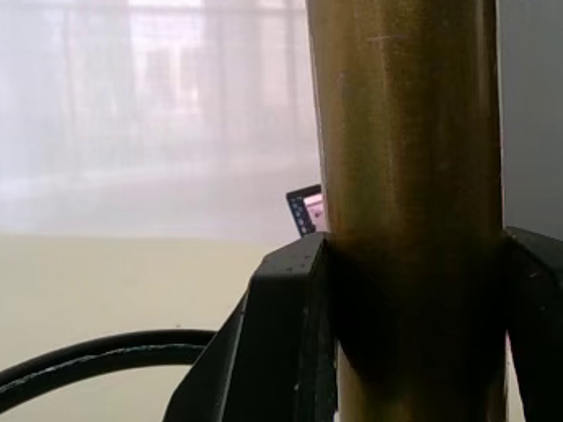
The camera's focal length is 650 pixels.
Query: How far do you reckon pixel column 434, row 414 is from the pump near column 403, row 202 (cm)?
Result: 3.0cm
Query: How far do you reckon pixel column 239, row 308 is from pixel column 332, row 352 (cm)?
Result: 1.8cm
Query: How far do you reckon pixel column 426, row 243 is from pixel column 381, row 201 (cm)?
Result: 0.8cm
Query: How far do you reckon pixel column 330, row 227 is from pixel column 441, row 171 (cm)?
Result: 2.0cm
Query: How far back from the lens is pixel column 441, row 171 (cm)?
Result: 8.3cm
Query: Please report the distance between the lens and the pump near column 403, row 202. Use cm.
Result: 8.4cm
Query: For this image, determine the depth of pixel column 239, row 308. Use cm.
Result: 7.7cm
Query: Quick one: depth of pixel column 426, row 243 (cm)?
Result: 8.4cm
